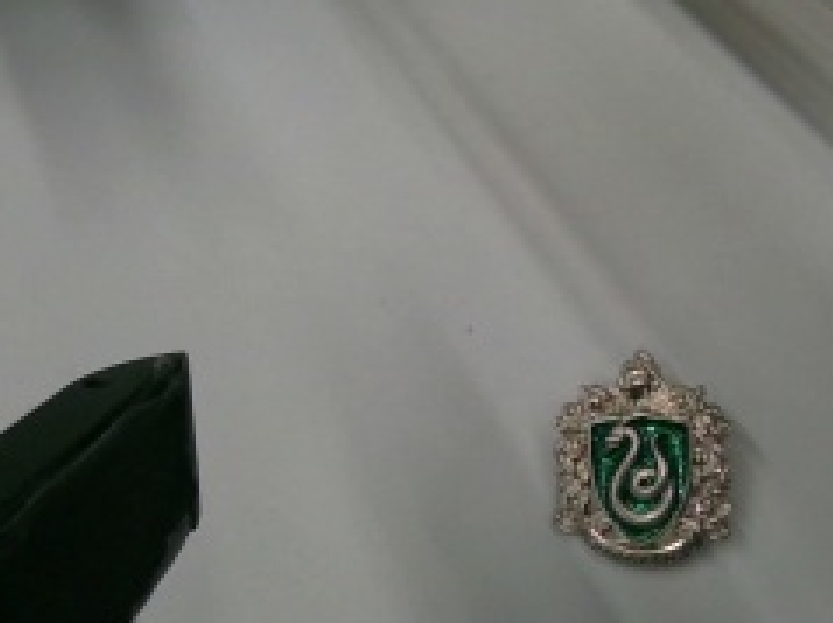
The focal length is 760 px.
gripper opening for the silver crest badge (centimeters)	3.1
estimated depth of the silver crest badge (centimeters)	14.3
